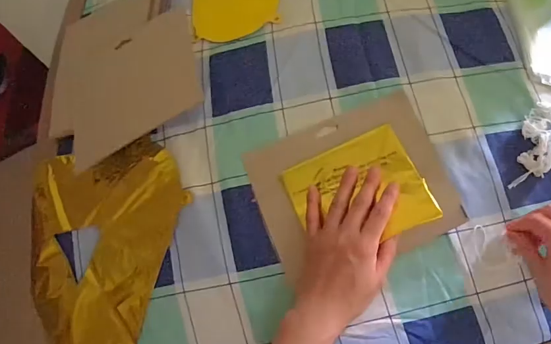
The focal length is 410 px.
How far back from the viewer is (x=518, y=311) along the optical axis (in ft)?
1.102

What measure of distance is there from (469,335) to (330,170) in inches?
8.67

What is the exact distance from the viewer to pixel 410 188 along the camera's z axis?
0.393 metres

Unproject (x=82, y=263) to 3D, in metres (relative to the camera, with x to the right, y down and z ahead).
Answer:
(-0.247, 0.100, 0.453)

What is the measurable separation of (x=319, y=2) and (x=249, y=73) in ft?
0.425

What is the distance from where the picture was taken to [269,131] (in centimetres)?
44.8

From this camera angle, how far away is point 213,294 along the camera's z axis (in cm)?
40.7

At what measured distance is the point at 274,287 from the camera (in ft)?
1.298

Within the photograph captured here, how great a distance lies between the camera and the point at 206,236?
42.5 centimetres

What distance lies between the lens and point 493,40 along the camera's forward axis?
42.8cm

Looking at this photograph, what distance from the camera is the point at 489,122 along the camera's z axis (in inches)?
15.81

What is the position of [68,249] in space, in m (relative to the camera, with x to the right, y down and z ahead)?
(-0.271, 0.085, 0.461)

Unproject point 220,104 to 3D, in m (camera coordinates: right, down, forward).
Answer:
(-0.066, -0.078, 0.468)

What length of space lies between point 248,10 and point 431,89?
0.832ft

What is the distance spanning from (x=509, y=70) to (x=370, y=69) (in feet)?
0.548

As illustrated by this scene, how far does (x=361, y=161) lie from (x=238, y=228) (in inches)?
5.70

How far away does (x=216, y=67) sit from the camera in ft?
1.604
